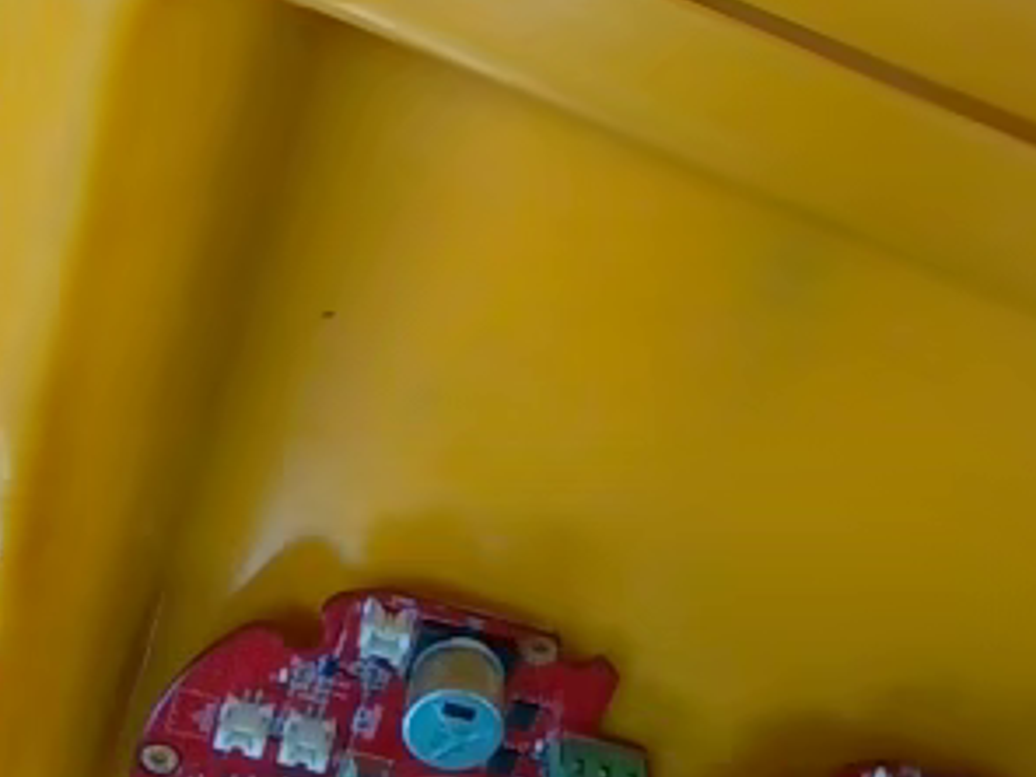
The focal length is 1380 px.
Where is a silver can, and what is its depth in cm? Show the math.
Position in the image: (456, 680)
Edge pixels: (453, 638), (453, 771)
Span in the image = 771 - 638 = 133 px
True span ~ 2.1 cm
Depth = focal length * true span / span in the image = 1380 * 2.1 / 133 = 21.8 cm
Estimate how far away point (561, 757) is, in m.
0.238
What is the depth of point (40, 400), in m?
0.169
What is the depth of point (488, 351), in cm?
22.1
